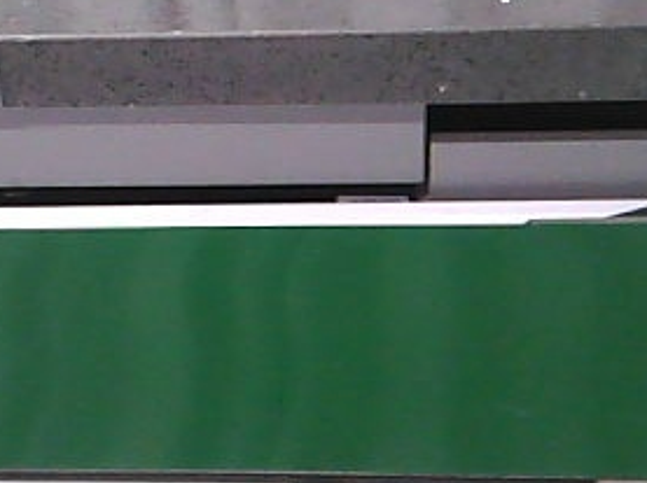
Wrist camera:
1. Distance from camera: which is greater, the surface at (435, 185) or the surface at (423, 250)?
The surface at (435, 185).
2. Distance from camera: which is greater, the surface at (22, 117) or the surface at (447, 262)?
The surface at (22, 117).
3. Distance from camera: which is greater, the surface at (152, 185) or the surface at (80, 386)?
The surface at (152, 185).
